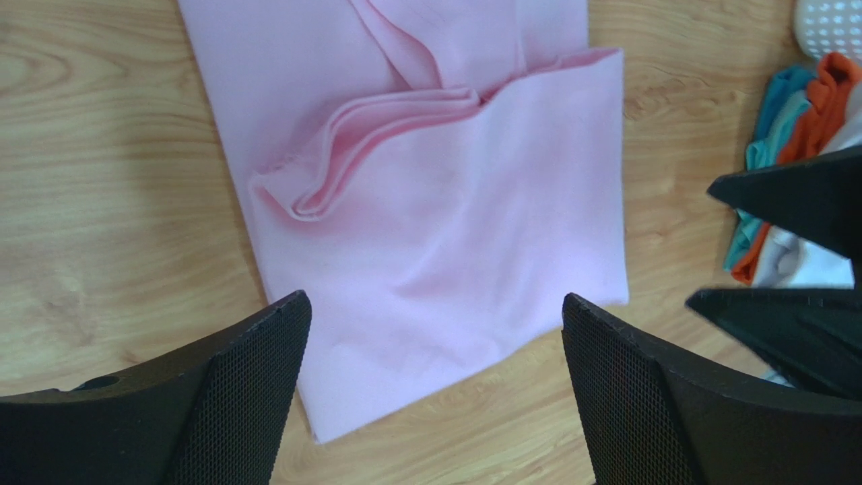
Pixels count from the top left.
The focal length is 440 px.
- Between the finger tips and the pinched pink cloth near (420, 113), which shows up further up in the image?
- The pinched pink cloth near (420, 113) is further up in the image.
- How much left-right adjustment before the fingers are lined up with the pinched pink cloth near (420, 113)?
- With respect to the gripper tips, the lateral displacement of the pinched pink cloth is 0.9 centimeters left.
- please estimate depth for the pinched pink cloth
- Along the camera's viewing axis, the pinched pink cloth is 23.6 centimeters out.
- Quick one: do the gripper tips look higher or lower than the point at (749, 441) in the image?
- In the image, the gripper tips appear higher than the point at (749, 441).
